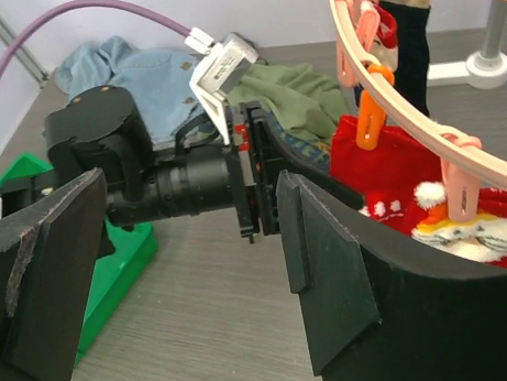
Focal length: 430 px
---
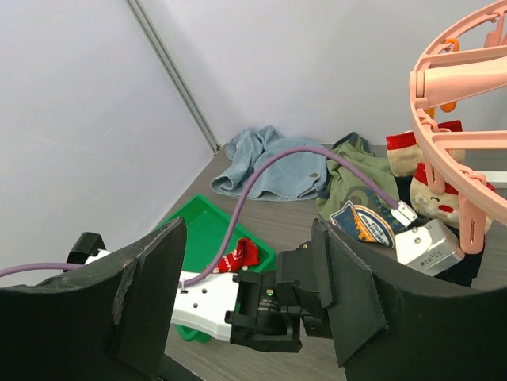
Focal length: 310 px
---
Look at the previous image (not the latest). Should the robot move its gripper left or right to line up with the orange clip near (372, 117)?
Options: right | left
right
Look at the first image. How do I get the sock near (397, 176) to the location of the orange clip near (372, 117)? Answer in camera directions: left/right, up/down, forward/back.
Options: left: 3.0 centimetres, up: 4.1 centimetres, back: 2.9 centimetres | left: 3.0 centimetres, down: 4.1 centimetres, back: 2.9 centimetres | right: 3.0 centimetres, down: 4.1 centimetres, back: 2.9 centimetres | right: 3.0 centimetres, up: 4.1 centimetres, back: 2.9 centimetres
left: 3.0 centimetres, up: 4.1 centimetres, back: 2.9 centimetres
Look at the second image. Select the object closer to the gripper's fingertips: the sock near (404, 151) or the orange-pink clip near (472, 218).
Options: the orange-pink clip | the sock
the orange-pink clip
